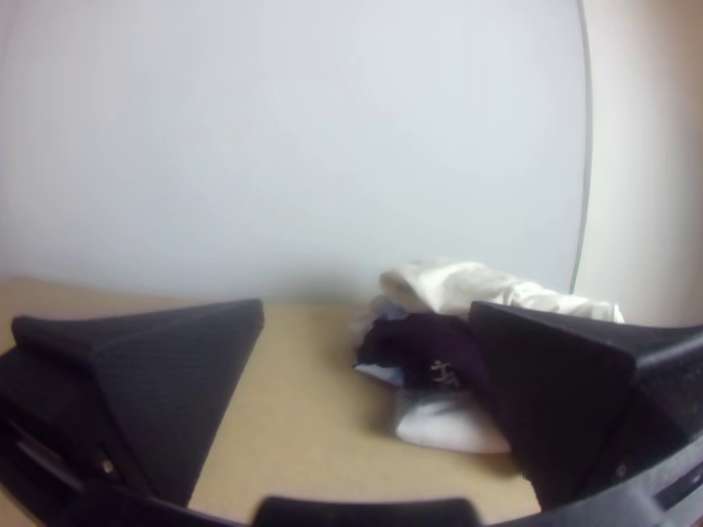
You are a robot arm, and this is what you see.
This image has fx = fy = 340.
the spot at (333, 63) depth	56 centimeters
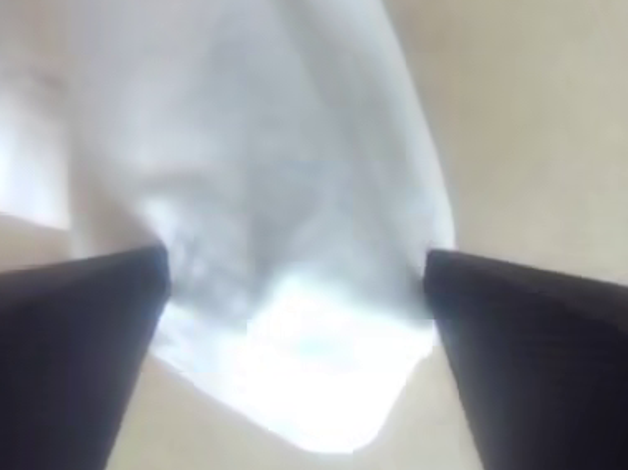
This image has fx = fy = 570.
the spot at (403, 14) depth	15 centimeters
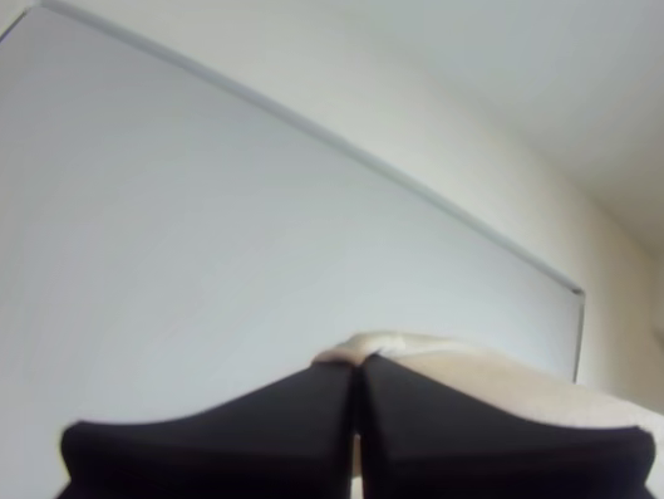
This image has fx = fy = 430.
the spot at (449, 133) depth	116 centimeters
